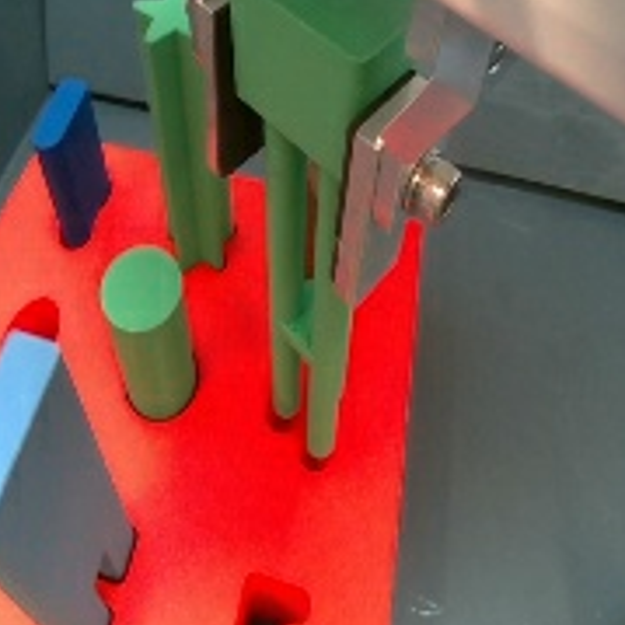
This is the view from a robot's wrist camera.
The surface at x=214, y=288 or the surface at x=326, y=340, farther from camera?

surface at x=214, y=288

What is the distance between the camera and the surface at x=141, y=333 in m? Leave out the unit.

0.203

depth from camera for the surface at x=116, y=420
[m] Leave out the unit.

0.238

distance camera the surface at x=218, y=473
[m] Leave out the unit.

0.231

Estimate the distance from the camera to the surface at x=197, y=469. [m] Leave out the unit.

0.231

From where this photo was taken, how far away is the surface at x=186, y=549 in m? Leave out the unit.

0.215

Estimate the real-world distance between the surface at x=218, y=473 and the surface at x=186, y=549. [m] Leave out the unit.

0.027

